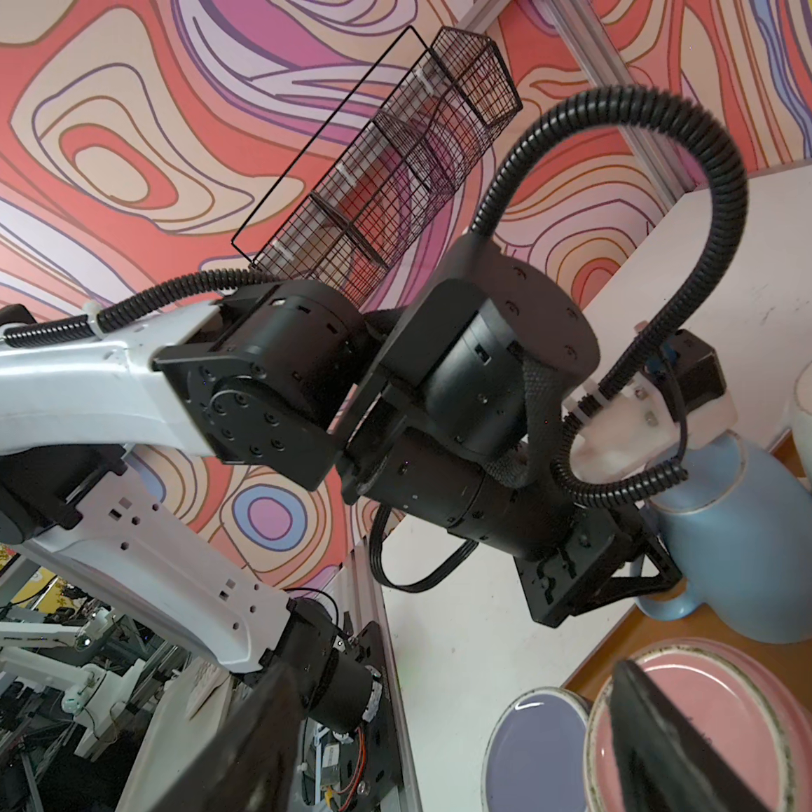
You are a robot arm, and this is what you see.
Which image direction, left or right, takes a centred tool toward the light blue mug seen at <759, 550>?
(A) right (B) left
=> A
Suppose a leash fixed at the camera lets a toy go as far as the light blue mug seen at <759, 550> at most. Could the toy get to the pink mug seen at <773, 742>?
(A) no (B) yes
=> B
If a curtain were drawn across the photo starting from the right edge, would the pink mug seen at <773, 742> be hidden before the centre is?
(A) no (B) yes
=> B
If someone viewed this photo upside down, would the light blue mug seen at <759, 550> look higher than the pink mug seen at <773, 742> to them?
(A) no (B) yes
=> A
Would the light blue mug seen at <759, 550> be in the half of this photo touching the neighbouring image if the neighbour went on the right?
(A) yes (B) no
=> A
